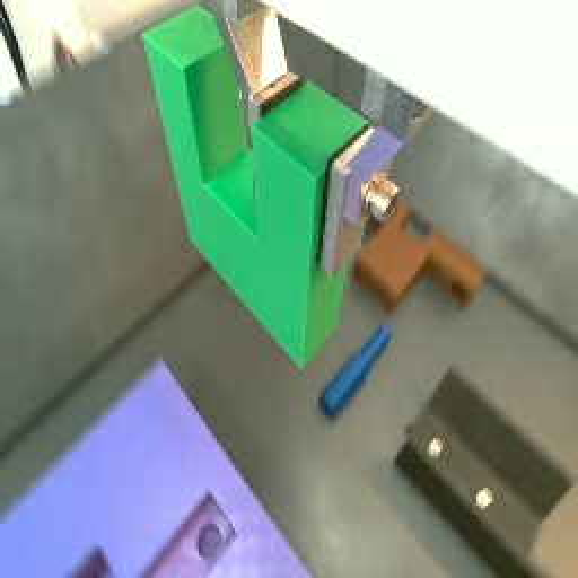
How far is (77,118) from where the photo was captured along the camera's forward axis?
346 mm

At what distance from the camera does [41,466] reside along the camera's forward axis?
0.332 m

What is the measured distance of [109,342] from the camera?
1.256 ft

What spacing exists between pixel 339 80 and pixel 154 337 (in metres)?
0.384

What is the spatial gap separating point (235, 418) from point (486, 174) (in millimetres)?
367

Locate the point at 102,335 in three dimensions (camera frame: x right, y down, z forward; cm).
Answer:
(-19.3, 3.5, 37.9)

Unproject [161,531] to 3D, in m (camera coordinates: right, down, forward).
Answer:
(-0.090, 0.134, 0.262)

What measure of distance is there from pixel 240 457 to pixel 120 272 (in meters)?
0.197

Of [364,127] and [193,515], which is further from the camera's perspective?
[193,515]

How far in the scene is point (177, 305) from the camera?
0.418 meters

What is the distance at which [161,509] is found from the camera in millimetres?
269

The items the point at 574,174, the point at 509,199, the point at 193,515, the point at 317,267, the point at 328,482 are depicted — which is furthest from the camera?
the point at 509,199

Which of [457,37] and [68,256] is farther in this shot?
[68,256]

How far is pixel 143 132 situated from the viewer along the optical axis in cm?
38.3

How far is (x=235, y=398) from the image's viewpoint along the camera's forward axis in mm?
368

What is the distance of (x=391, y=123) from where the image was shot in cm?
10.1

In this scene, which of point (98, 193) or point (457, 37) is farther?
point (98, 193)

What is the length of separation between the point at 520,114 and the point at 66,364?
0.406m

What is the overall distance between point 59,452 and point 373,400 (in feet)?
1.029

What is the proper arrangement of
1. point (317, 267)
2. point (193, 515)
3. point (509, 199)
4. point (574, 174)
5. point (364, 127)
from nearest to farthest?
point (574, 174), point (364, 127), point (317, 267), point (193, 515), point (509, 199)

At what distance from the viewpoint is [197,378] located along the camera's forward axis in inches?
14.84

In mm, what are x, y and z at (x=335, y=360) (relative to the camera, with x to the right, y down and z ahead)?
(59, 57, 391)

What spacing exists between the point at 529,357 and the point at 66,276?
1.658 ft
